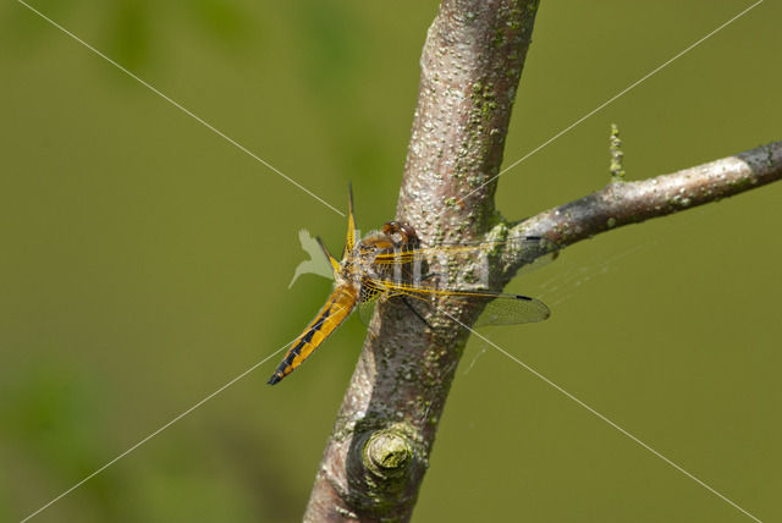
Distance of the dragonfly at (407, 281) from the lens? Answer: approximately 17.8 cm
